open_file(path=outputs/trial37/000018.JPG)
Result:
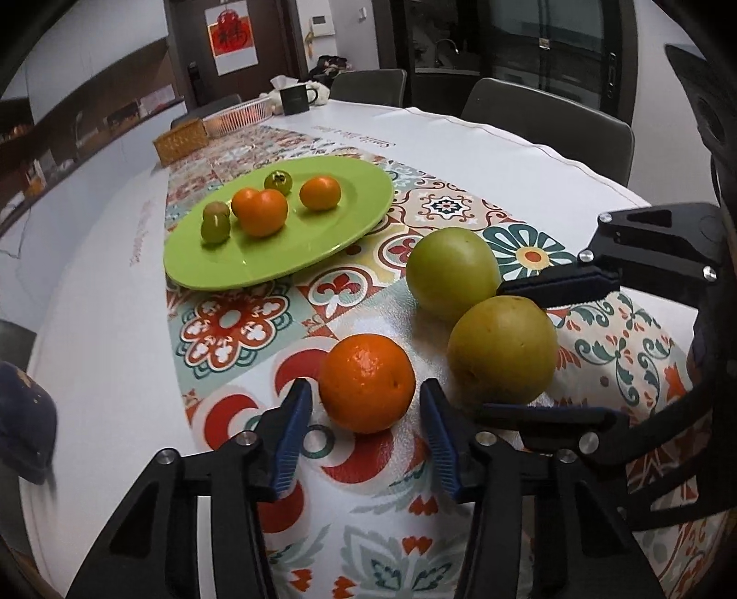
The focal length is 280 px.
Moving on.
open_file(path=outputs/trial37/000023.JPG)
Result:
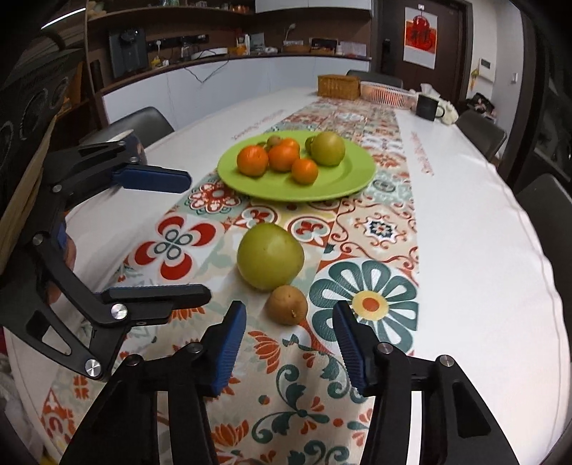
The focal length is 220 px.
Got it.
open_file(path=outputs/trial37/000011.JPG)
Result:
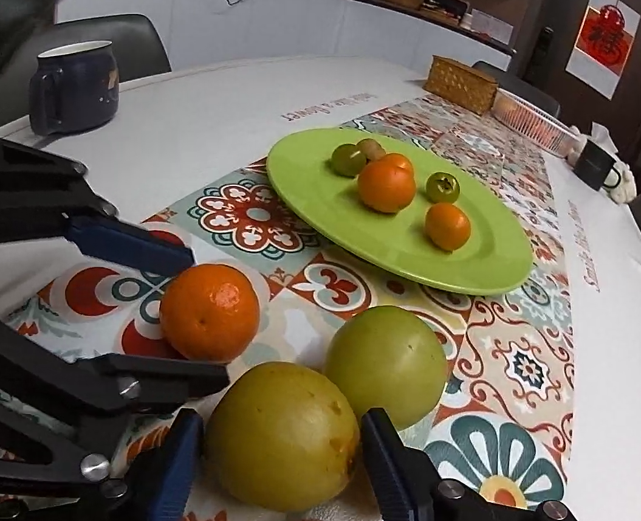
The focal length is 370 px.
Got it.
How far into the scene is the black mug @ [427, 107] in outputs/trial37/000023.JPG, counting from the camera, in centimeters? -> 58.4
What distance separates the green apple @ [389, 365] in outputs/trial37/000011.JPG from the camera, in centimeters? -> 12.1
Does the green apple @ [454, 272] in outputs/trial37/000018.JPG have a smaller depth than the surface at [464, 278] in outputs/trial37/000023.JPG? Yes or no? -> yes
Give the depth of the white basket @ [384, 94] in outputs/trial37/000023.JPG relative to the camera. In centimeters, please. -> 65.9
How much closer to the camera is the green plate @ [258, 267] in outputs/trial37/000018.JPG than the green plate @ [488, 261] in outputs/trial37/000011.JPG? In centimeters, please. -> 7.2
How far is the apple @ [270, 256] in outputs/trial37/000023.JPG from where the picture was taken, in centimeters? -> 14.5
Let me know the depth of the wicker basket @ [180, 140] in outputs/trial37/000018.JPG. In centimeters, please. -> 56.2
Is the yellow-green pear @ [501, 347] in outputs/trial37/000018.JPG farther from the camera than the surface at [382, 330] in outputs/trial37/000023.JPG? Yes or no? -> no
